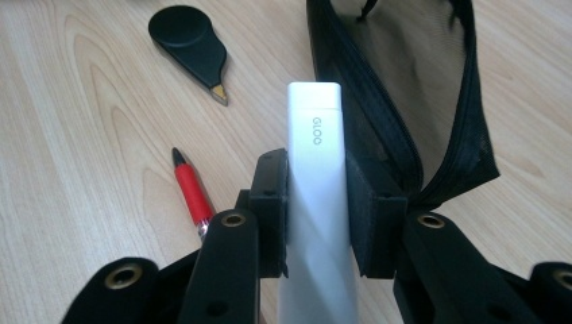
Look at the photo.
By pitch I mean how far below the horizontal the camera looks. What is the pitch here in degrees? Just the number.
62
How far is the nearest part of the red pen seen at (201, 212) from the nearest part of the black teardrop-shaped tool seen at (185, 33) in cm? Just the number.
4.7
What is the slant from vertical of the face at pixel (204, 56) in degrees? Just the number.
87
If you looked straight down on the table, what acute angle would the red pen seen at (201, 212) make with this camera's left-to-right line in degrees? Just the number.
61
